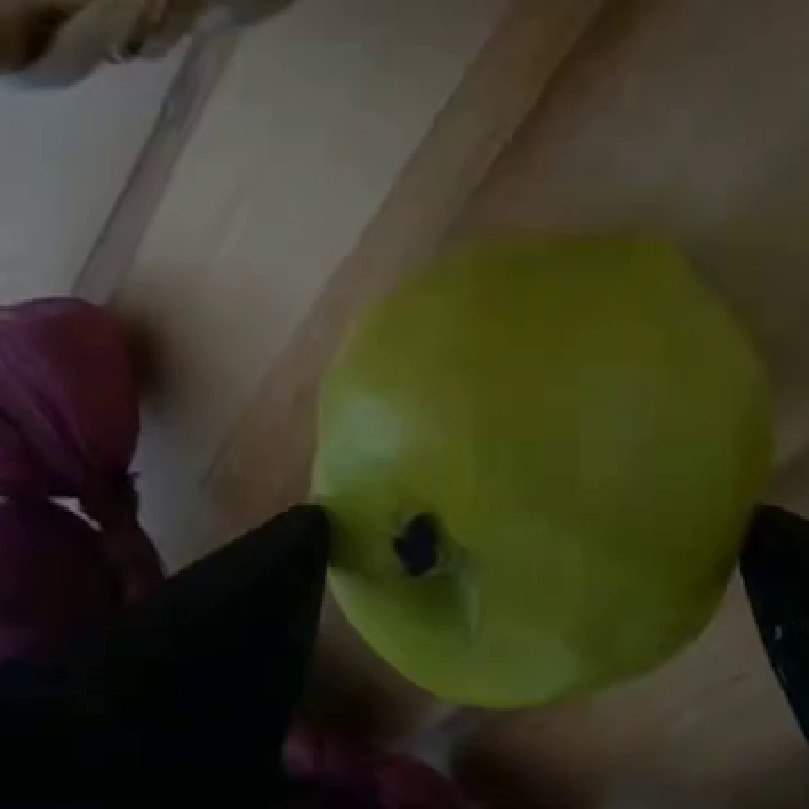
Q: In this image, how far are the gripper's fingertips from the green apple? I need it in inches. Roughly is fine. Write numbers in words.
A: one inch
